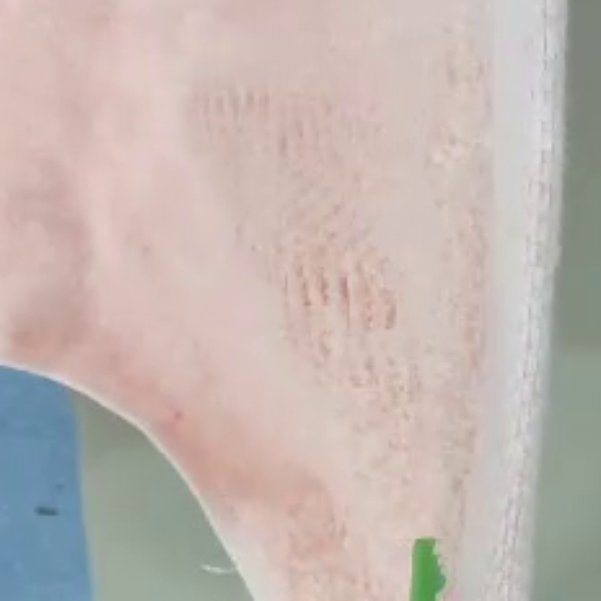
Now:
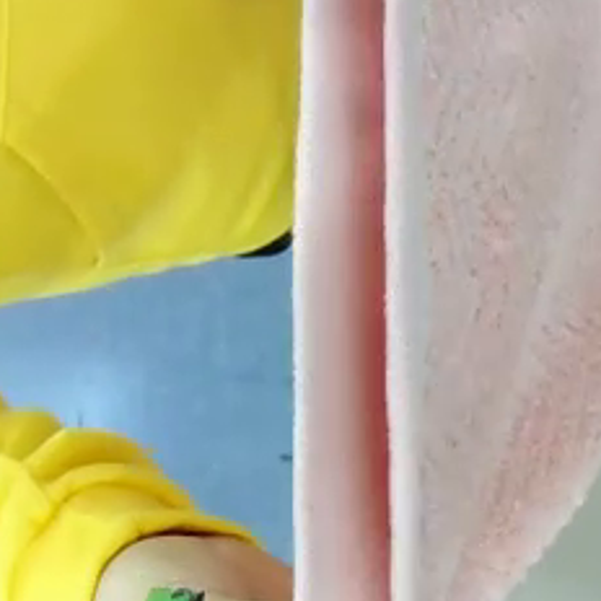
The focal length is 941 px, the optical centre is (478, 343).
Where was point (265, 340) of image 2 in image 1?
[11, 386]
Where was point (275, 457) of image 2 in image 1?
[31, 510]
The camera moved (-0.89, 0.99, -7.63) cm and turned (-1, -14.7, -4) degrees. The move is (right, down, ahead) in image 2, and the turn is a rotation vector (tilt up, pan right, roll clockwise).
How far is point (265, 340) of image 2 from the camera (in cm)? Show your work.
Same point in image 1: (11, 386)
Lens distortion: too large to triangulate
Estimated depth ≈ 182.1 cm
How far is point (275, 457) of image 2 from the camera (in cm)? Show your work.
Same point in image 1: (31, 510)
Lens distortion: too large to triangulate
Estimated depth ≈ 186.2 cm
